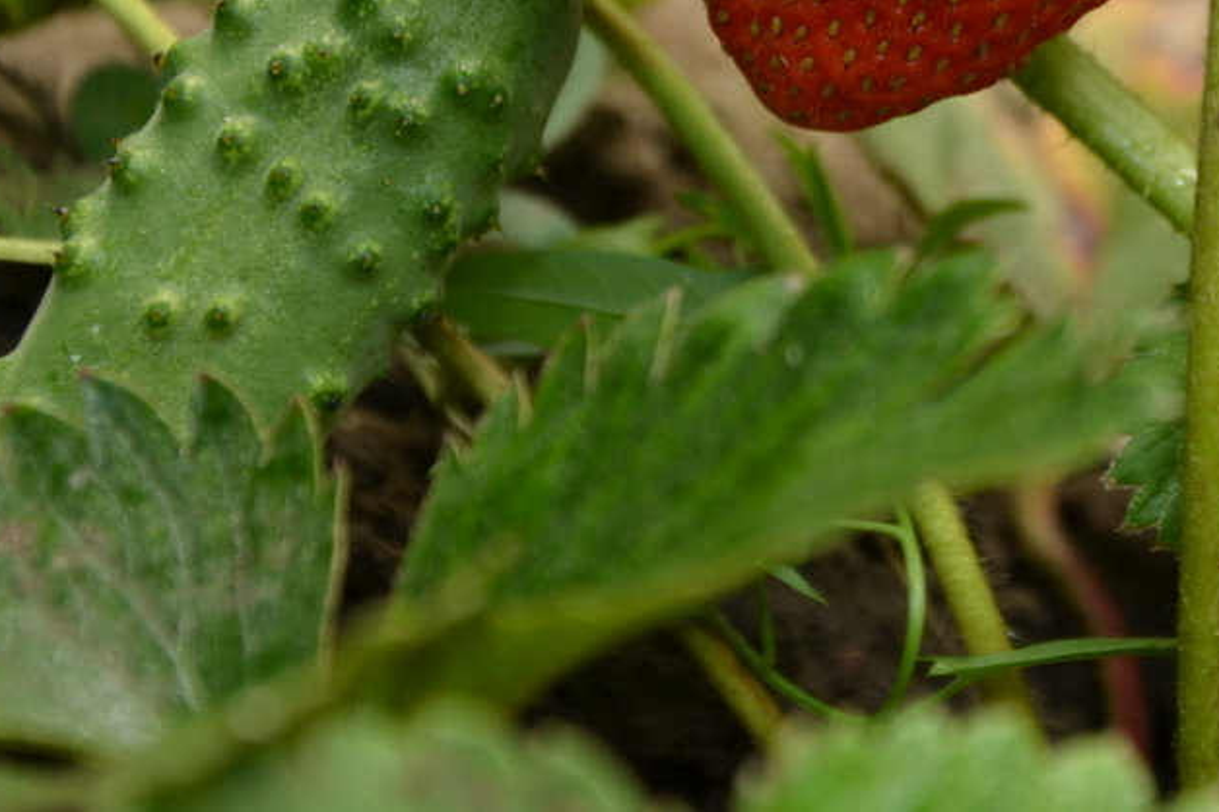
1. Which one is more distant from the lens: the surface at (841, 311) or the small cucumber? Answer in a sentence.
The small cucumber is the farther one.
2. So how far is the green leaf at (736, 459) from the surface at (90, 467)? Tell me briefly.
Estimated: 41 mm.
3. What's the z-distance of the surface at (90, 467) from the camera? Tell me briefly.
About 188 mm from the camera.
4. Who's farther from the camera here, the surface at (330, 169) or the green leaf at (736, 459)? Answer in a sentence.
I'd go with the surface at (330, 169).
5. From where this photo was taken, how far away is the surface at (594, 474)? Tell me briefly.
Estimated at 178 mm.
